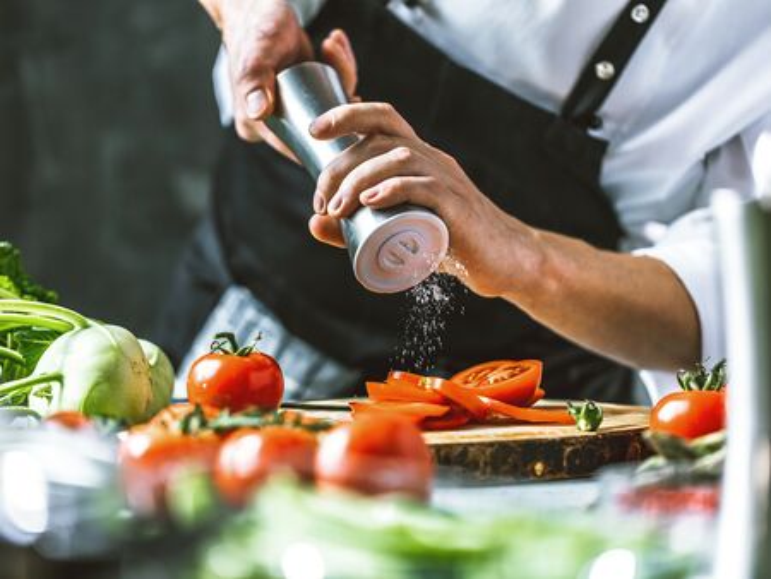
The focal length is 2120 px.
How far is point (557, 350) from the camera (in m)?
1.959
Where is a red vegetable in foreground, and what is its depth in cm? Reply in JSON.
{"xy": [376, 456], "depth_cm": 105.3}
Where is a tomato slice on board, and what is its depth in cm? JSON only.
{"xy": [400, 408], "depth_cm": 145.9}
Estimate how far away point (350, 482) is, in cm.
101.2
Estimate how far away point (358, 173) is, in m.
1.449
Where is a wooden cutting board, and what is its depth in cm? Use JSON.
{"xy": [530, 442], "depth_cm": 139.5}
